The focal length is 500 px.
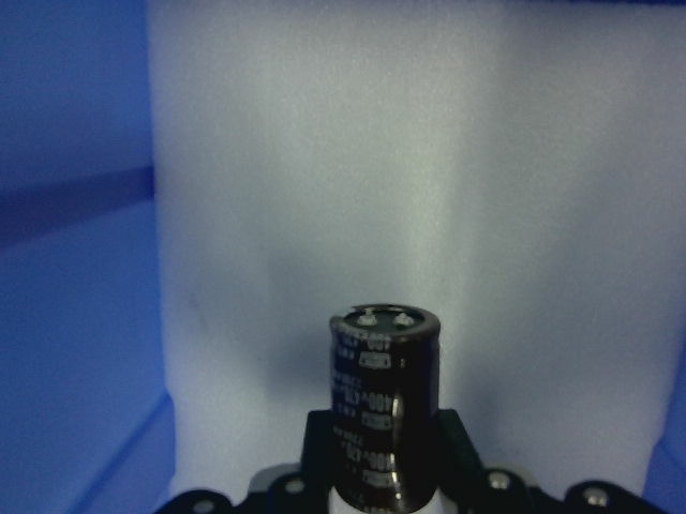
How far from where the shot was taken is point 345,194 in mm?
167

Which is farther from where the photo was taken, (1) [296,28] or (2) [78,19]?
(1) [296,28]

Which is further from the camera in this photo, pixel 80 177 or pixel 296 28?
pixel 296 28

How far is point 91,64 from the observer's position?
13.0 cm

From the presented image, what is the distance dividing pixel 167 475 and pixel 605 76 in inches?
8.18

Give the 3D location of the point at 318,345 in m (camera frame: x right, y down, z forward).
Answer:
(-0.011, 0.034, 0.182)

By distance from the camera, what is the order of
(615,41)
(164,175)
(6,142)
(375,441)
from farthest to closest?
(164,175)
(615,41)
(375,441)
(6,142)

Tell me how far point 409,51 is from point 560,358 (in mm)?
117

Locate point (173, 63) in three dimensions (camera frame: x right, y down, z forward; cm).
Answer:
(-5.7, -6.2, 16.0)

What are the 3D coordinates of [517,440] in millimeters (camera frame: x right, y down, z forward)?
(63, 70, 186)

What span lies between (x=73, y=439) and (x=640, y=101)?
0.632 ft

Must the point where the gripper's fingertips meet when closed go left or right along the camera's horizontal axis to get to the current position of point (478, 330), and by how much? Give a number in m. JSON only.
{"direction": "right", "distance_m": 0.035}

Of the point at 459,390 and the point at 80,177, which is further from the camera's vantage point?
the point at 459,390

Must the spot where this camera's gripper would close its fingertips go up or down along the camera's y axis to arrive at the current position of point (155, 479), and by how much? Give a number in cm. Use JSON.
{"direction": "down", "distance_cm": 2.3}

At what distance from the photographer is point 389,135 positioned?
6.35 inches

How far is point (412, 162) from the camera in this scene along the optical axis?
163 millimetres

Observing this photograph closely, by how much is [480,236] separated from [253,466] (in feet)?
0.41

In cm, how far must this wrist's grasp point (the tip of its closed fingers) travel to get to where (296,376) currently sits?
4.3

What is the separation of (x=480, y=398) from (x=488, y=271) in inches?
1.93

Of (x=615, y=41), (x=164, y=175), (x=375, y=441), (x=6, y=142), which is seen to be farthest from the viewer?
(x=164, y=175)

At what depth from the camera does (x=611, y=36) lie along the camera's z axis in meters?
0.15

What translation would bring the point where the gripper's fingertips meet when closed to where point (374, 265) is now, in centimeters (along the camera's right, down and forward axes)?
(-0.2, -5.6, 1.3)

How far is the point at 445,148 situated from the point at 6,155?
119 millimetres

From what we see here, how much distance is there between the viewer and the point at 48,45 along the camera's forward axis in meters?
0.11

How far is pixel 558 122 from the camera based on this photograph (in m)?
0.16

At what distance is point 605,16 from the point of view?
0.486 feet

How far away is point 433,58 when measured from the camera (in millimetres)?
154
